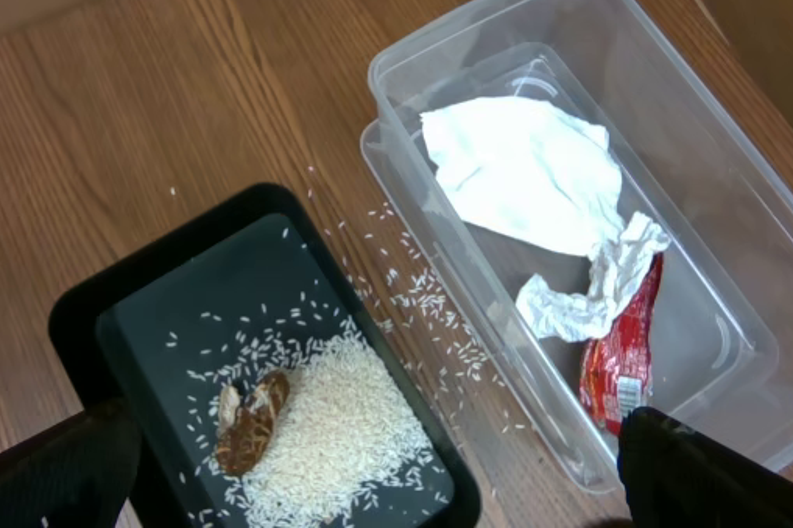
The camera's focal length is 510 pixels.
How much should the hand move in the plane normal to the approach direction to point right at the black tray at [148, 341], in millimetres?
171 left / 151 down
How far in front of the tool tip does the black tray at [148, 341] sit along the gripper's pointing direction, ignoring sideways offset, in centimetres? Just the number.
23.1
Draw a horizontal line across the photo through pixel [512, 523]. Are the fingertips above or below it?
above
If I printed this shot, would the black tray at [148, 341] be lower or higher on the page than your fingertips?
higher
